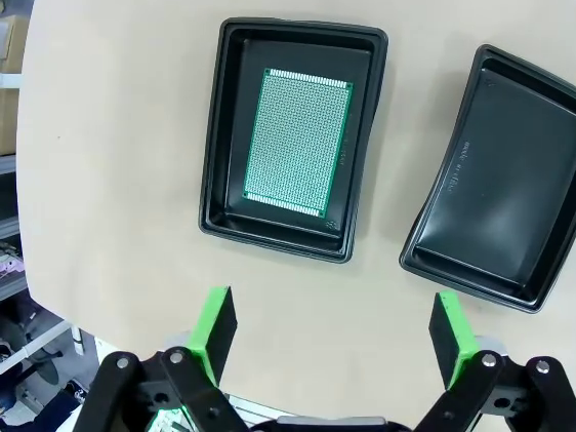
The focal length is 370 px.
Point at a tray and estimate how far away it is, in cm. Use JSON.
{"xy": [234, 124], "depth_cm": 32.2}
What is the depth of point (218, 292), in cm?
14.2
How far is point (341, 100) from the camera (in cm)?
30.2
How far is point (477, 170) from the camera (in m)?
0.293
